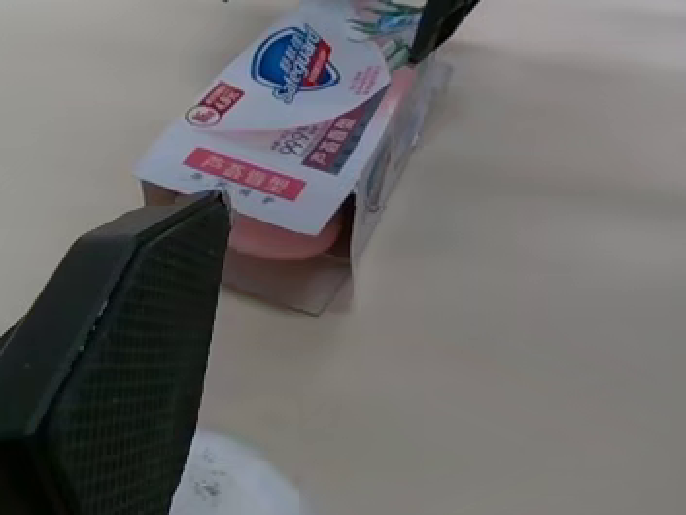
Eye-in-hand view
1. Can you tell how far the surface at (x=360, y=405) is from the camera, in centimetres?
It's about 19.3 centimetres away.
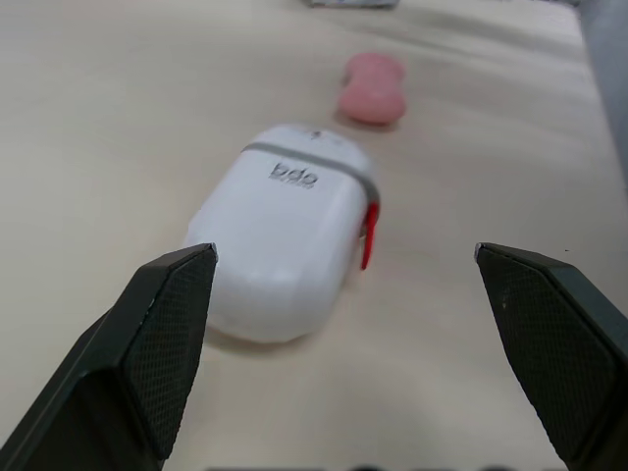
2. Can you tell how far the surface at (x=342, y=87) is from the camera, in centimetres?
It's about 28.8 centimetres away.
